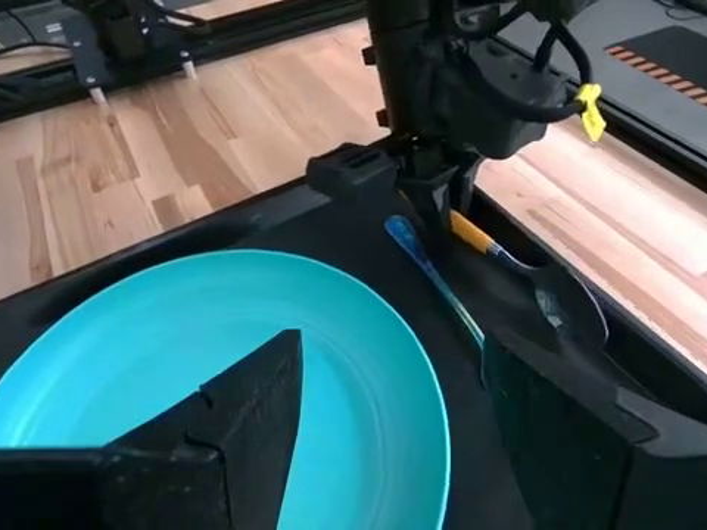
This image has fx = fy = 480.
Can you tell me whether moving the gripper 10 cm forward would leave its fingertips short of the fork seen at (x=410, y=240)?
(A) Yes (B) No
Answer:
(A) Yes
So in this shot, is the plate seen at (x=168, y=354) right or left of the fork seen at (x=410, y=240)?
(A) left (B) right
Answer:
(A) left
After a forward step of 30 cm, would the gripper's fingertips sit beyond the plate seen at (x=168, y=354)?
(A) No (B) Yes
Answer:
(B) Yes
